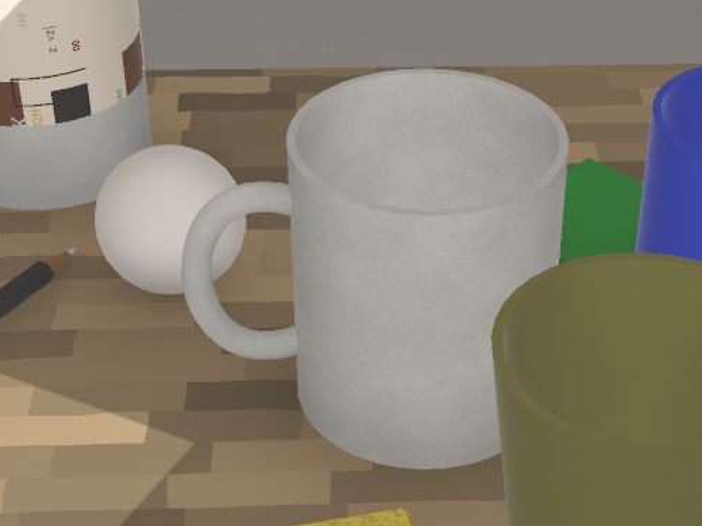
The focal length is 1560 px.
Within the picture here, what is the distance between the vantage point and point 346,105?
531mm

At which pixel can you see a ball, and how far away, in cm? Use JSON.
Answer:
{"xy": [162, 215], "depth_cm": 56.8}

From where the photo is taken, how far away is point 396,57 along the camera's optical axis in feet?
8.189

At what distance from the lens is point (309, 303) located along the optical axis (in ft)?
1.675

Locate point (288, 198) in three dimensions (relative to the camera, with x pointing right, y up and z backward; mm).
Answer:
(-20, 21, -502)

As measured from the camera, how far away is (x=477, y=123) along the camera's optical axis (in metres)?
0.541

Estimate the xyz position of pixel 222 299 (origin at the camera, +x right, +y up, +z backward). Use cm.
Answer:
(-4.9, -1.4, -60.3)

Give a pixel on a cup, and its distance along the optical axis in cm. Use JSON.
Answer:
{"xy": [633, 515], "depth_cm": 38.1}

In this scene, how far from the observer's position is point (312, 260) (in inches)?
19.59

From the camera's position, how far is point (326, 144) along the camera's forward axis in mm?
532

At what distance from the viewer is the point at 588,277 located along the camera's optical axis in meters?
0.431

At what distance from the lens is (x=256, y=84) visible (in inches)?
29.12
